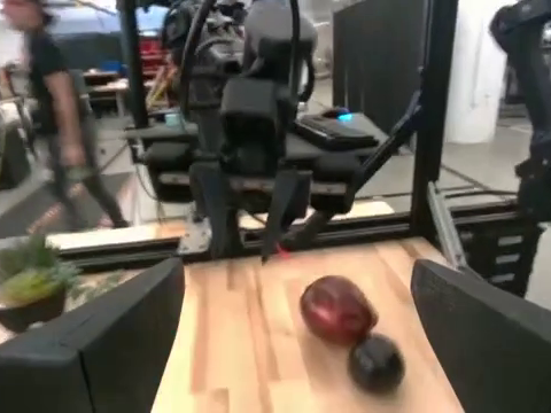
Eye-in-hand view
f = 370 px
**find the forward offset of the black fruit located at column 375, row 366 from the fingertips along the approach axis**
19.8 centimetres

**would 60 centimetres of forward travel leave the gripper short of the dark red apple located at column 338, row 311**
no

**If you want to line up with the black fruit located at column 375, row 366, is it a left or a right move?**
right

**I need to point straight at the dark red apple located at column 338, row 311. How much left/right, how much up/down?**
7.0 centimetres right; 19.6 centimetres down

